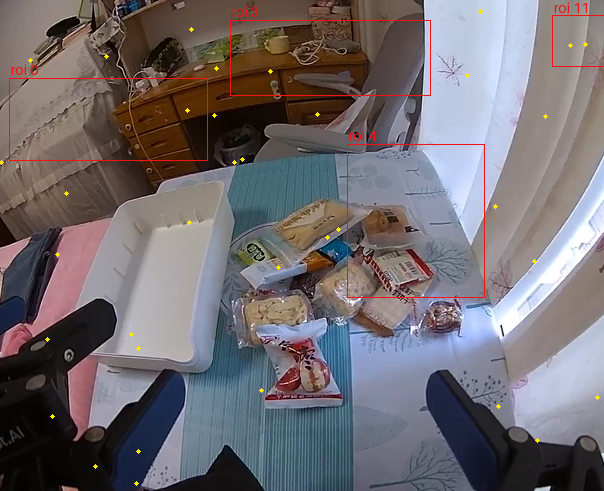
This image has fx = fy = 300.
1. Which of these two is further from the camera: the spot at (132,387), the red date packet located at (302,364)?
the spot at (132,387)
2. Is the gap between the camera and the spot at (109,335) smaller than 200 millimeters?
yes
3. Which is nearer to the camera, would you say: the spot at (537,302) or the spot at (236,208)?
the spot at (537,302)
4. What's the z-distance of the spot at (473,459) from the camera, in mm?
around 62 millimeters
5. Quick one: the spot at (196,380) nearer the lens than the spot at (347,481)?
no
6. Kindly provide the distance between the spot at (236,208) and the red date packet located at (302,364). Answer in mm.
around 363 millimeters
